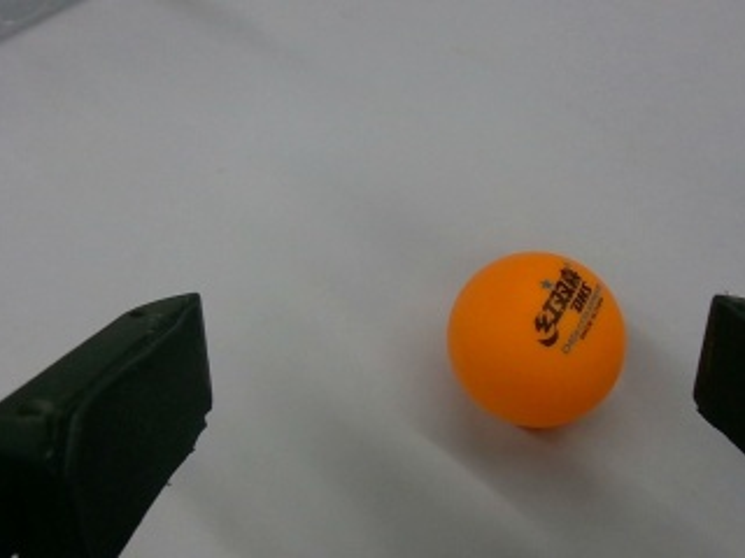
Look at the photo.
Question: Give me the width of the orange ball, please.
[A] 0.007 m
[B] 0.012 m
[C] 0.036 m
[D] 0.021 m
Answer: [C] 0.036 m

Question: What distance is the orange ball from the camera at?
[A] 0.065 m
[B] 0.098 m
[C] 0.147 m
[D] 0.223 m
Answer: [B] 0.098 m

